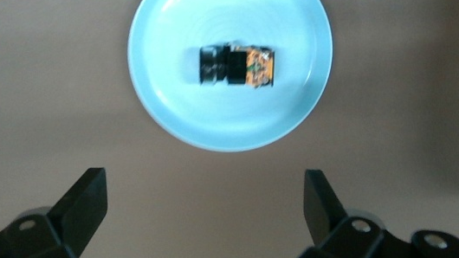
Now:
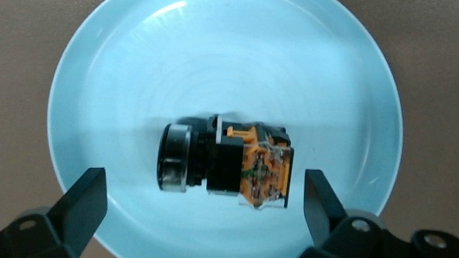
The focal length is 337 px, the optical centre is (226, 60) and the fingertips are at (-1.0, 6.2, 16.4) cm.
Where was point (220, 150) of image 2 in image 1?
[234, 55]
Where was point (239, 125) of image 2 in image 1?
[242, 46]
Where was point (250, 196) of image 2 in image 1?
[252, 82]
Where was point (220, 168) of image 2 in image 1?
[235, 65]
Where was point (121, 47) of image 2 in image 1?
[167, 7]
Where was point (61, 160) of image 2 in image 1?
[138, 76]
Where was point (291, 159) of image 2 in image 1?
[273, 58]
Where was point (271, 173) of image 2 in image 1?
[263, 67]
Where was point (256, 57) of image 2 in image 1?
[247, 5]
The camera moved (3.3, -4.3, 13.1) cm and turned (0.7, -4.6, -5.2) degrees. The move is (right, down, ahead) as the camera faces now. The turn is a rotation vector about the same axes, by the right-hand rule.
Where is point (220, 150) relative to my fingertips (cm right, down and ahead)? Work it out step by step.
Same point in image 1: (234, 55)
Lens distortion: small
Without the rotation = (234, 55) rotated by (-0.7, 4.6, 5.2) degrees = (261, 61)
Parallax in y = 61 - 150 = -89 px
Pixels from centre = 61 - 60 = 1 px
Depth = (focal length · move down - pixels from centre · move ahead) / parallax = (337 · (-4.3) - 1 · 13.1) / (-89) = (-1449.1 - 13.1) / (-89) = -1462.2 / (-89) = 16.4 cm
Right of the camera = (x - centre x) · depth / focal length = (220 - 226) · 16.4 / 337 = -0.3 cm
Down from the camera = (y - centre y) · depth / focal length = (150 - 60) · 16.4 / 337 = 4.4 cm
Offset = (right, down, depth) - fingertips = (-0.3, 4.4, 16.4) - (-1.0, 6.2, 16.4) = (0.7, -1.8, 0.0) cm
Would closing now pinch that exact spot? no
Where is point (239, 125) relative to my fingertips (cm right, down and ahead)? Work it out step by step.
Same point in image 1: (242, 46)
Lens distortion: small
Without the rotation = (242, 46) rotated by (-0.7, 4.6, 5.2) degrees = (270, 53)
Parallax in y = 53 - 125 = -72 px
Pixels from centre = 53 - 60 = -7 px
Depth = (focal length · move down - pixels from centre · move ahead) / parallax = (337 · (-4.3) - (-7) · 13.1) / (-72) = (-1449.1 - (-91.7)) / (-72) = -1357.4 / (-72) = 18.9 cm
Right of the camera = (x - centre x) · depth / focal length = (239 - 226) · 18.9 / 337 = 0.7 cm
Down from the camera = (y - centre y) · depth / focal length = (125 - 60) · 18.9 / 337 = 3.6 cm
Offset = (right, down, depth) - fingertips = (0.7, 3.6, 18.9) - (-1.0, 6.2, 16.4) = (1.7, -2.6, 2.5) cm
Would closing now pinch that exact spot? no
